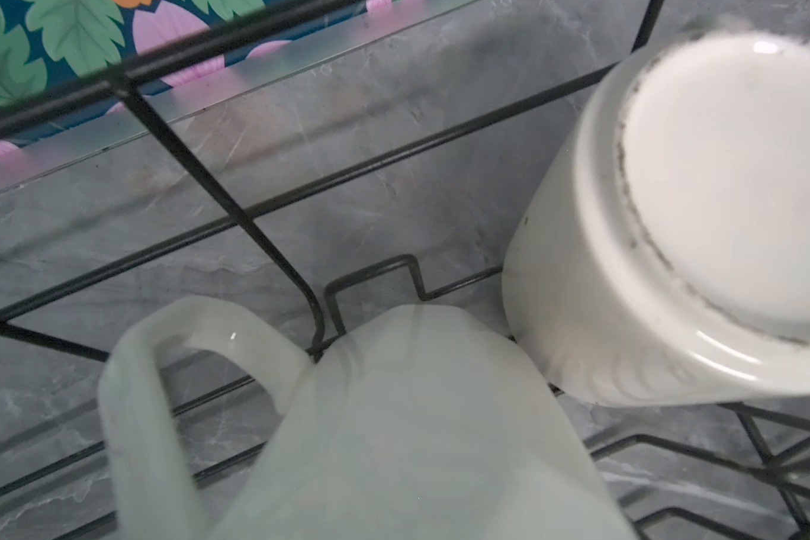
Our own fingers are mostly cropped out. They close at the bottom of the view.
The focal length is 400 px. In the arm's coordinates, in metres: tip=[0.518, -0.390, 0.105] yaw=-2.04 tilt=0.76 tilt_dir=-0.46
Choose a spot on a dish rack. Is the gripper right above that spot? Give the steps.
Dish rack: at (776, 463)
Where the gripper would land: (433, 481)
Error right in the picture ≈ 0.146 m
Error up in the picture ≈ 0.007 m
Picture right, in the arm's axes = (cos(yaw), sin(yaw)) = (cos(-2.04), sin(-2.04)) = (-0.452, -0.892)
Picture up, in the arm's axes = (-sin(yaw), cos(yaw)) = (0.892, -0.452)
Move = error right × picture right + error up × picture up = 0.146 × (-0.452, -0.892) + 0.007 × (0.892, -0.452) = (-0.060, -0.133) m
Goal = tip + move = (0.518, -0.390) + (-0.060, -0.133) = (0.458, -0.523) m
Length of the move = √((-0.060)² + (-0.133)²) = 0.146 m
Lined up (within 0.02 m)? 0.146 ≥ 0.02, so no
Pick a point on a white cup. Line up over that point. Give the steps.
White cup: at (732, 253)
Where the gripper would land: (433, 481)
Error right in the picture ≈ 0.049 m
Error up in the picture ≈ 0.046 m
Picture right, in the arm's axes = (cos(yaw), sin(yaw)) = (cos(-2.04), sin(-2.04)) = (-0.452, -0.892)
Picture up, in the arm's axes = (-sin(yaw), cos(yaw)) = (0.892, -0.452)
Move = error right × picture right + error up × picture up = 0.049 × (-0.452, -0.892) + 0.046 × (0.892, -0.452) = (0.019, -0.065) m
Goal = tip + move = (0.518, -0.390) + (0.019, -0.065) = (0.537, -0.455) m
Length of the move = √(0.019² + (-0.065)²) = 0.068 m
Lined up before moving (within 0.02 m)? 0.068 ≥ 0.02, so no
